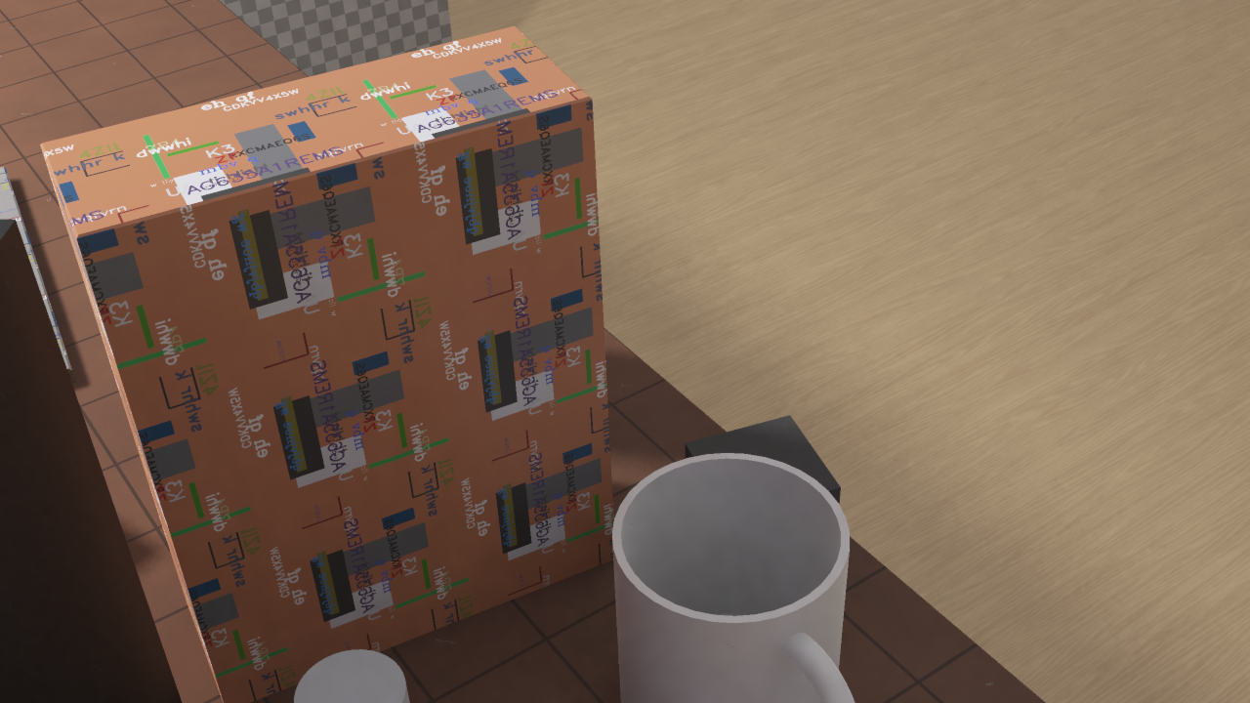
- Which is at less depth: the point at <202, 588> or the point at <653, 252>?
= point at <202, 588>
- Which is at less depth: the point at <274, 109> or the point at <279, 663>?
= point at <274, 109>
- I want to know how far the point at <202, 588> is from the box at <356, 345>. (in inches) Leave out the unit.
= 4.2
